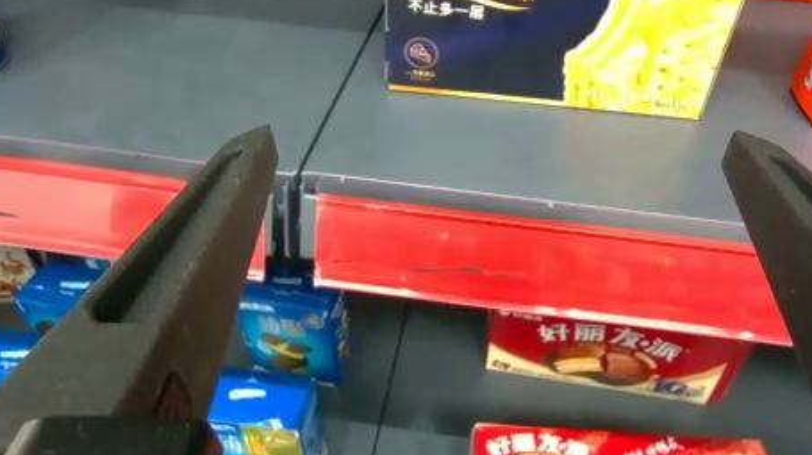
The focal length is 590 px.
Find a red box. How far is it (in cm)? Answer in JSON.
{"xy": [641, 361], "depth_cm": 63.1}
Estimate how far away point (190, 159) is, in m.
0.265
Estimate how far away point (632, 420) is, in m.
0.641
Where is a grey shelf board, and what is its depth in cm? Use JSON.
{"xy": [611, 168], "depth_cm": 28.1}
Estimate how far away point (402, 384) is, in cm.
65.5
